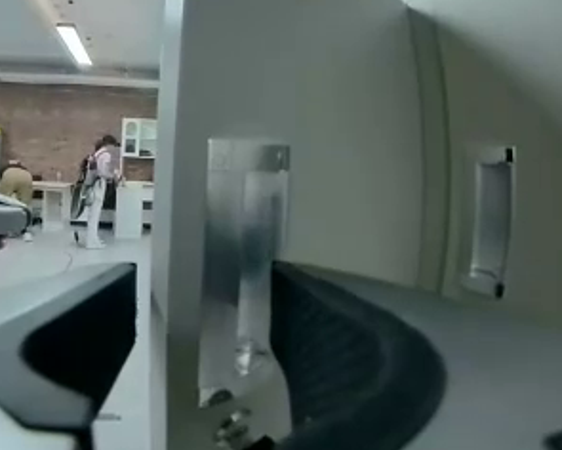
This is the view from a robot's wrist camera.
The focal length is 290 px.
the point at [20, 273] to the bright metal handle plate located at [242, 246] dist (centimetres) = 321
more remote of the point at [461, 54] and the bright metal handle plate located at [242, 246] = point at [461, 54]
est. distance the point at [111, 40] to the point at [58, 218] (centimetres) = 285
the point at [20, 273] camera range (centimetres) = 216
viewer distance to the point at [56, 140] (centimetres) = 365
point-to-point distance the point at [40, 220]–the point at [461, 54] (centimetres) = 514
